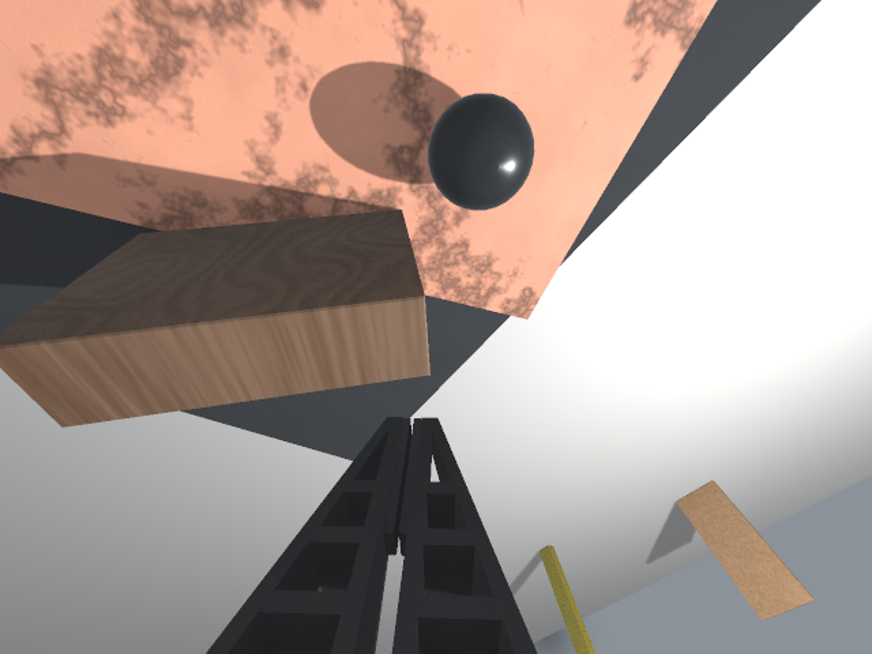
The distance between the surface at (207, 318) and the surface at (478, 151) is 13.6 cm.
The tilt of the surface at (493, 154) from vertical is 80 deg.
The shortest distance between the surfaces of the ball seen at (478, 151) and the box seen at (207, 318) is 2.7 cm.
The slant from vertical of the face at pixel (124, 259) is 0 deg.
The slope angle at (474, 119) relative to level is 49 deg.
